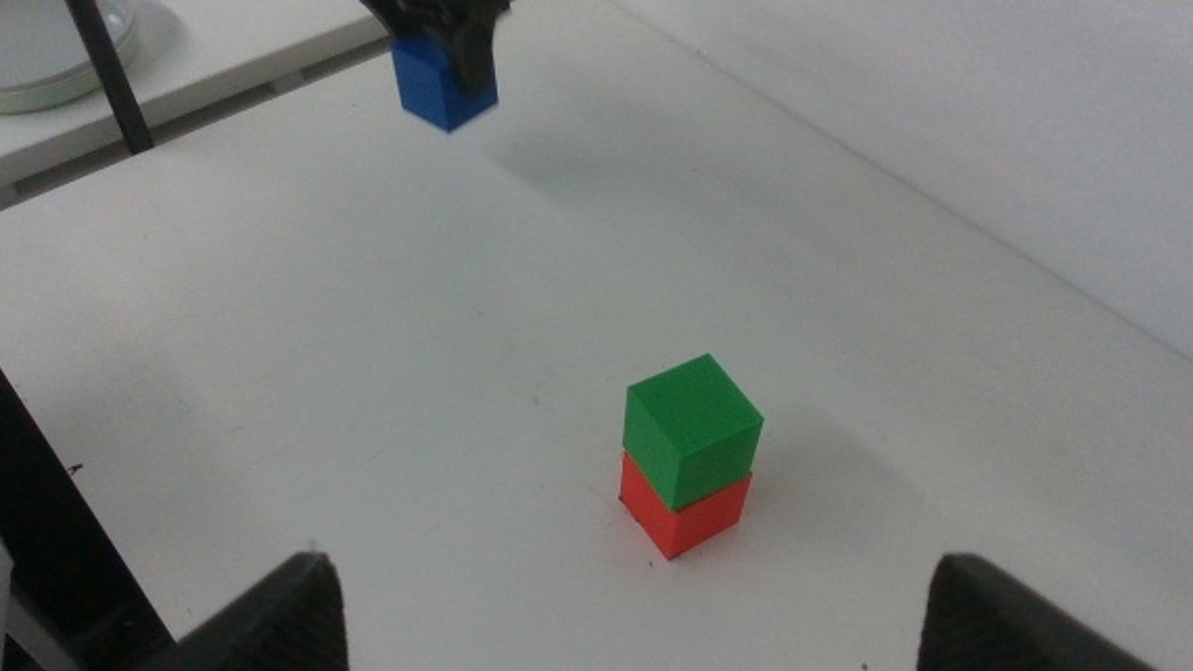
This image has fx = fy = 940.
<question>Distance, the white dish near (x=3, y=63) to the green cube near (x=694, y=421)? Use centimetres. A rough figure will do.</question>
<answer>I'd say 68 centimetres.</answer>
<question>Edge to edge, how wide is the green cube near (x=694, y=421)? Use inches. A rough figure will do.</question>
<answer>I'd estimate 3 inches.</answer>
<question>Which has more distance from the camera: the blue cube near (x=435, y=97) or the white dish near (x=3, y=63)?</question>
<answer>The white dish, it's more distant.</answer>
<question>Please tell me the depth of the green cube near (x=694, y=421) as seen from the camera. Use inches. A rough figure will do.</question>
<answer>Somewhere near 18 inches.</answer>
